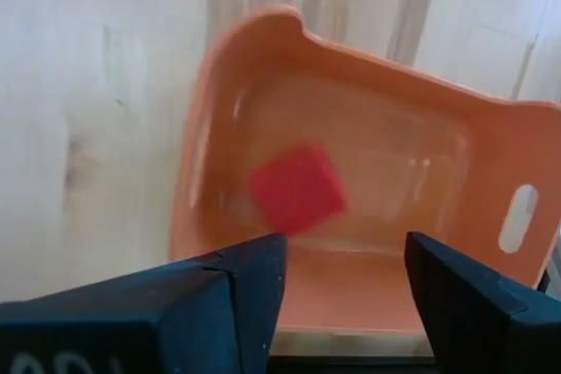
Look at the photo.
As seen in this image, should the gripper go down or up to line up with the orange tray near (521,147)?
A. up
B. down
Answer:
A
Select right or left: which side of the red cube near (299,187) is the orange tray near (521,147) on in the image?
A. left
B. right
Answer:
B
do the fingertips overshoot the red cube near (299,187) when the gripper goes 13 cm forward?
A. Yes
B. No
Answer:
A
